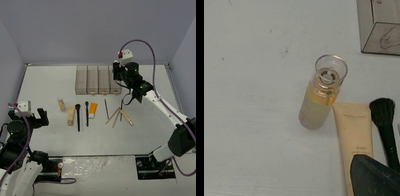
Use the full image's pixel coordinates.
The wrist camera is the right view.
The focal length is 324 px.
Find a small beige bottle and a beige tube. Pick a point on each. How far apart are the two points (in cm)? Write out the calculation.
Small beige bottle: pixel (321, 93), depth ≈ 35.6 cm
Beige tube: pixel (355, 142), depth ≈ 40.0 cm
Gap across the image ≈ 7.4 cm
Depth gap = 40.0 − 35.6 = 4.4 cm
Straight-line distance = √(gap across the image² + depth gap²) = √(7.4² + 4.4²) = 8.6 cm
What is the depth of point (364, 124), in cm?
42.2
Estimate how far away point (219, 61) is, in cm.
47.1
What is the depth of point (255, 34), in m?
0.496
